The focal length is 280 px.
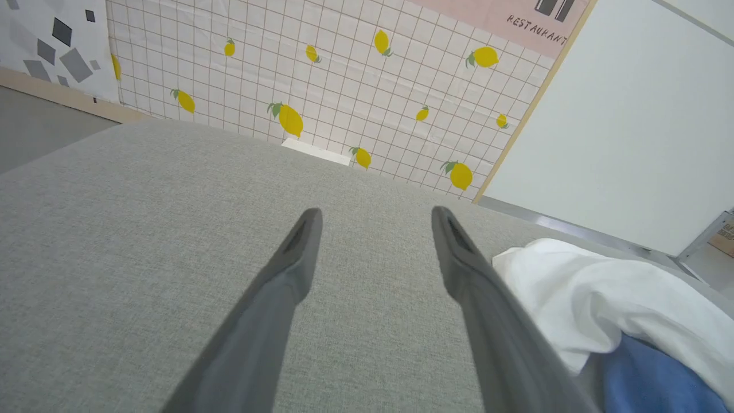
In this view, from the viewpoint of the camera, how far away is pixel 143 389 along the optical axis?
5.57 inches

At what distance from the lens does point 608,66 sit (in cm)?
89.4

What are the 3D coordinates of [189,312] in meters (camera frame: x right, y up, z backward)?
(-0.114, -0.076, -0.180)

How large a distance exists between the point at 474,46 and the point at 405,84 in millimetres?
206

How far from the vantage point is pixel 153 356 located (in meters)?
0.155

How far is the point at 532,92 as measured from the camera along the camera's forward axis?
2.635 ft

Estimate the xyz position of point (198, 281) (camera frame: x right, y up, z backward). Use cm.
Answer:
(-12.0, -6.2, -20.0)

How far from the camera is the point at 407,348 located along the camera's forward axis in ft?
0.659

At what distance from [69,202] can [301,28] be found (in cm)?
71.2

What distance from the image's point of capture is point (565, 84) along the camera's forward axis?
0.935m

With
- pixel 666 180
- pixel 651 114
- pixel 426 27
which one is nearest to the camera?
pixel 426 27

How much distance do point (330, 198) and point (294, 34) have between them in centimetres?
65.2

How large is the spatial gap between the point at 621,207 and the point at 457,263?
59.37 inches

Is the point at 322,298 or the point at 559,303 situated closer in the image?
the point at 322,298

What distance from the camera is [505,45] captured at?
0.751 m

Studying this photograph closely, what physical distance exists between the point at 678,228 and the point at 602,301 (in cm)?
155.5

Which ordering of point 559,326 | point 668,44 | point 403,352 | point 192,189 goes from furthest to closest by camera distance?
point 668,44 → point 192,189 → point 559,326 → point 403,352

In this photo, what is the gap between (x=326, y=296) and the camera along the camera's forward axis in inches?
8.58

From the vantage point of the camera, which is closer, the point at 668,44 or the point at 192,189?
the point at 192,189

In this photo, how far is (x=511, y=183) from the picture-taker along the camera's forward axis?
1152 millimetres

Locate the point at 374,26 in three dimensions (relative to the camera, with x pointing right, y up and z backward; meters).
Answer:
(0.025, 0.454, -0.750)

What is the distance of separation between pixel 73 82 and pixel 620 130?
1.922 m
